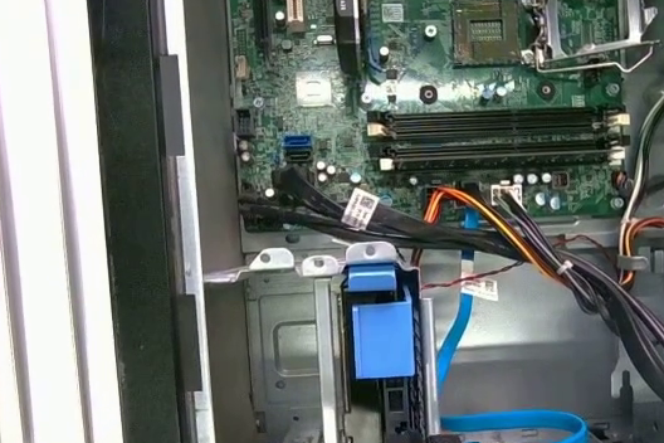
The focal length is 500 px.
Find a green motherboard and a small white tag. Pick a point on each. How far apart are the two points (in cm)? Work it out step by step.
Green motherboard: pixel (431, 102), depth ~ 31.2 cm
Small white tag: pixel (361, 207), depth ~ 24.2 cm
Offset across the image ~ 8.4 cm
Depth offset = 31.2 - 24.2 = 7.0 cm
Distance = sqrt(offset across the image**2 + depth offset**2) = sqrt(8.4**2 + 7.0**2) = 10.9 cm
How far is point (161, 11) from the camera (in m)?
0.16
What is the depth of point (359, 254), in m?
0.17
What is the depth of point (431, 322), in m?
0.19
